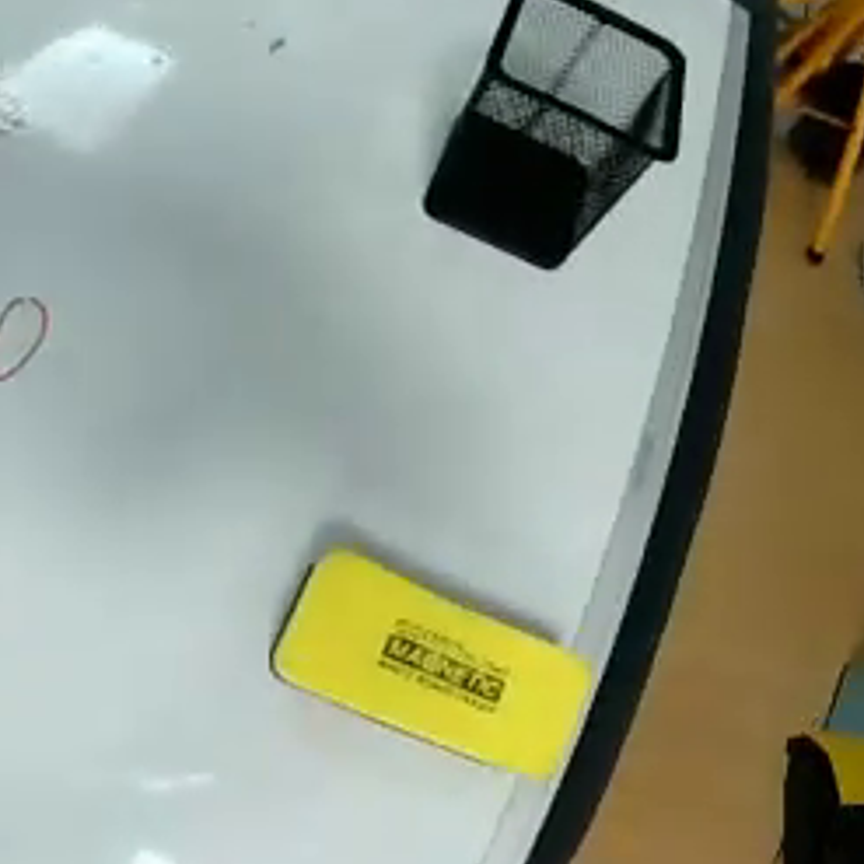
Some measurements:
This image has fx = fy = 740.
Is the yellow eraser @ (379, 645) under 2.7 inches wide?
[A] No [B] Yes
[B]
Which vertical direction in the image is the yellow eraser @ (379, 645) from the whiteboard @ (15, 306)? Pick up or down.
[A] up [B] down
[B]
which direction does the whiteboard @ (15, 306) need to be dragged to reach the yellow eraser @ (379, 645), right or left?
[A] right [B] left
[A]
